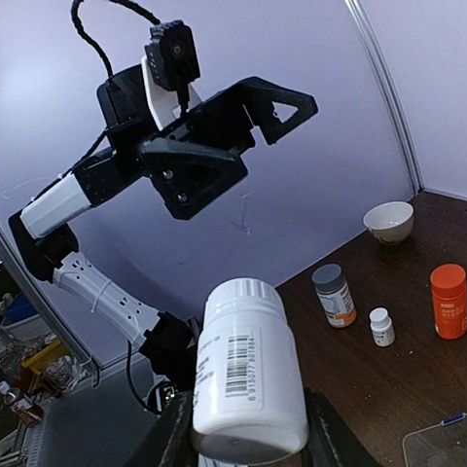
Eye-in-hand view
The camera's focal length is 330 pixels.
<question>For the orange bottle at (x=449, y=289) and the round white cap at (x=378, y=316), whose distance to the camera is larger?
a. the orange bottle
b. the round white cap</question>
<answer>b</answer>
